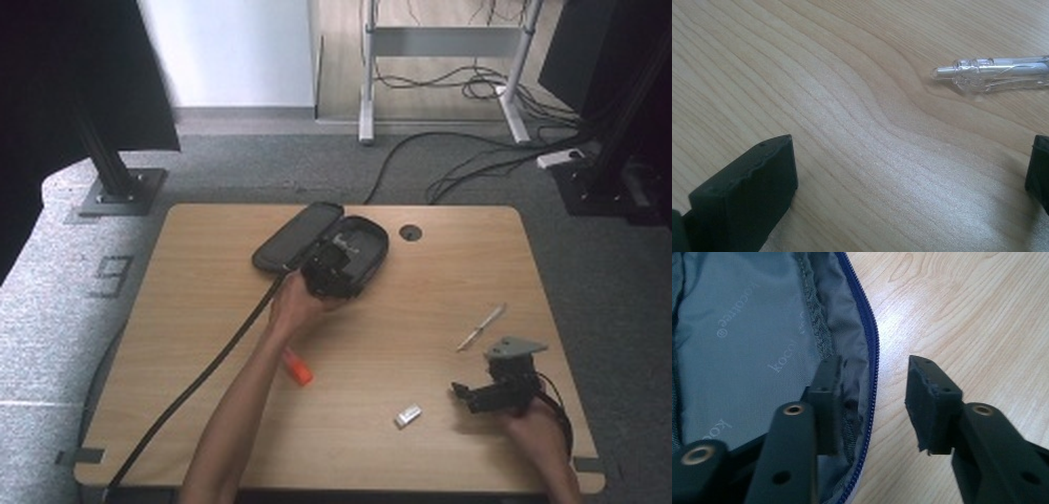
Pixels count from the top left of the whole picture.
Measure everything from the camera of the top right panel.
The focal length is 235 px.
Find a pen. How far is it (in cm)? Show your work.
Location: (1029, 73)
Edge pixels: (1025, 58), (1026, 88)
Size in the image = √((1026 - 1025)² + (88 - 58)²) = 30 px
Actual size ≈ 1.5 cm
Distance = focal length × actual size / size in the image = 235 × 1.5 / 30 = 11.8 cm
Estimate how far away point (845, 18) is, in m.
0.140
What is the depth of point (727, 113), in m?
0.111
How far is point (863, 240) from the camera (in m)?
0.087
